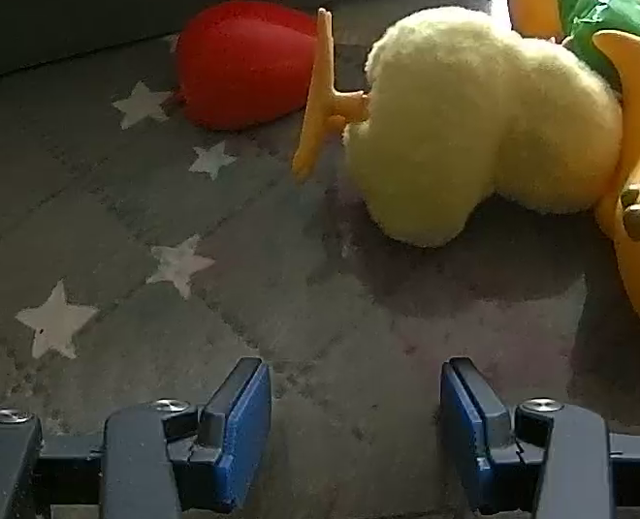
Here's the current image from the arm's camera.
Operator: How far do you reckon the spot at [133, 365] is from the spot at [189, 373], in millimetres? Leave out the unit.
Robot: 16
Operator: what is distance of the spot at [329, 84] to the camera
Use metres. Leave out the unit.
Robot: 0.194
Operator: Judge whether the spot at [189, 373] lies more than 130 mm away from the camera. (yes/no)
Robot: Yes.
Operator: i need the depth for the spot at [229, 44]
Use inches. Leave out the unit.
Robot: 9.2
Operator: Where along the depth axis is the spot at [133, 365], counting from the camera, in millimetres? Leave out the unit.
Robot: 188
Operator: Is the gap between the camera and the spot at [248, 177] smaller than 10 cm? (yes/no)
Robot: No.
